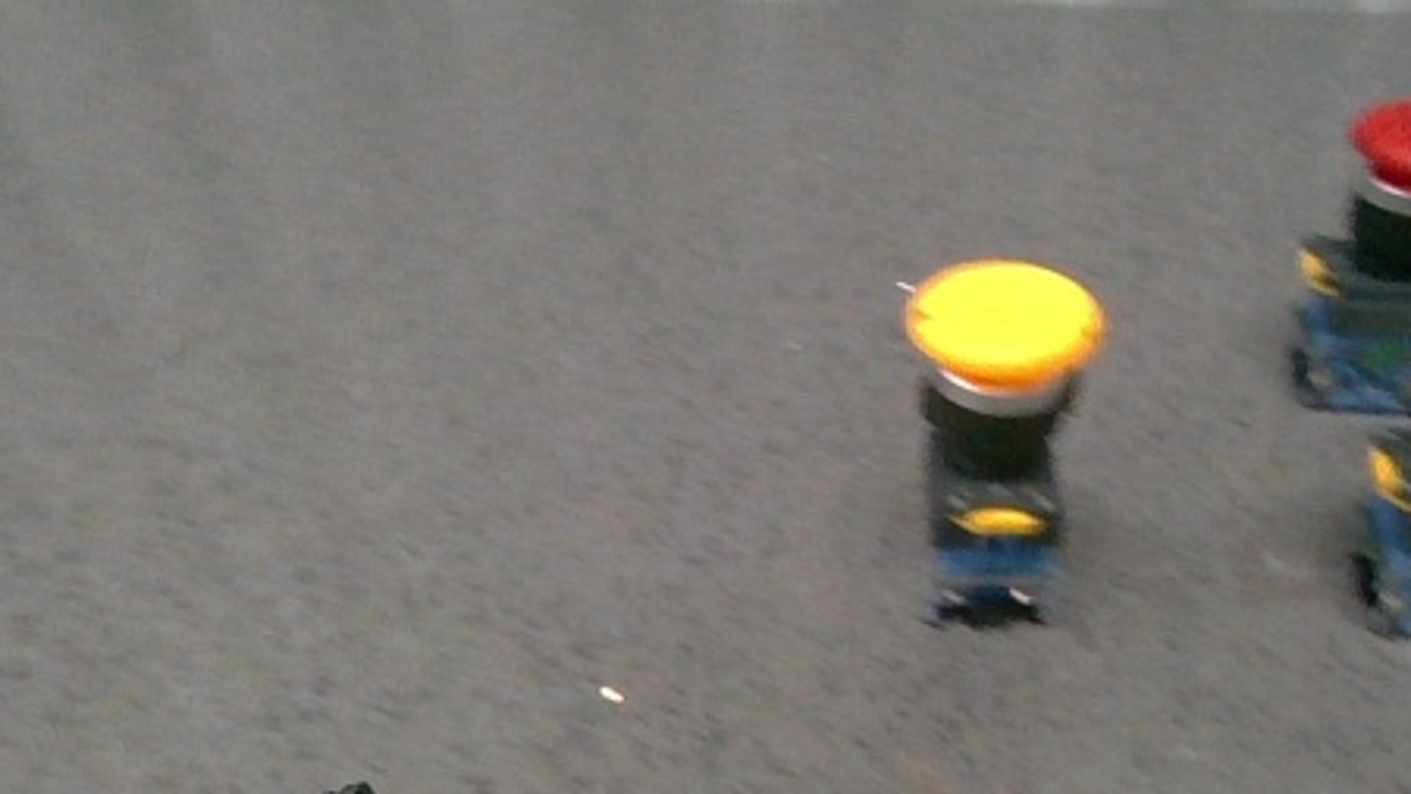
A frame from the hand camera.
Looking at the yellow button at pixel (1011, 327), how wide is it? Roughly is fine. Tell me briefly. Edge to edge, the yellow button at pixel (1011, 327) spans 38 mm.
Let me know the depth of the yellow button at pixel (1011, 327). Roughly is fine. Tell me briefly. In camera coordinates, the yellow button at pixel (1011, 327) has a depth of 248 mm.
